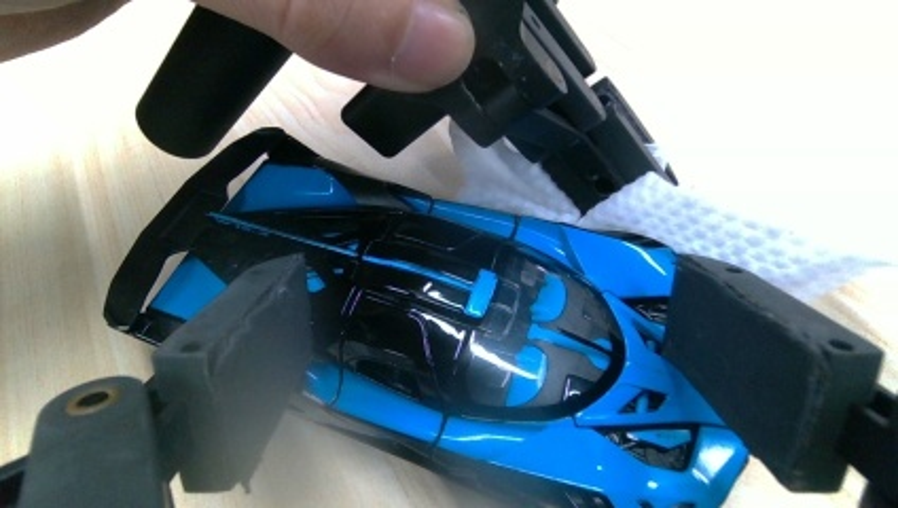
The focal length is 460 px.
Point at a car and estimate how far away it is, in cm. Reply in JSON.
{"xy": [490, 369], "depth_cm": 9.4}
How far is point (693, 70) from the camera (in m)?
0.189
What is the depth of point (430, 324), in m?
0.095
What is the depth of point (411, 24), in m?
0.070
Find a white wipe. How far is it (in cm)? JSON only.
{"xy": [659, 210], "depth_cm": 11.9}
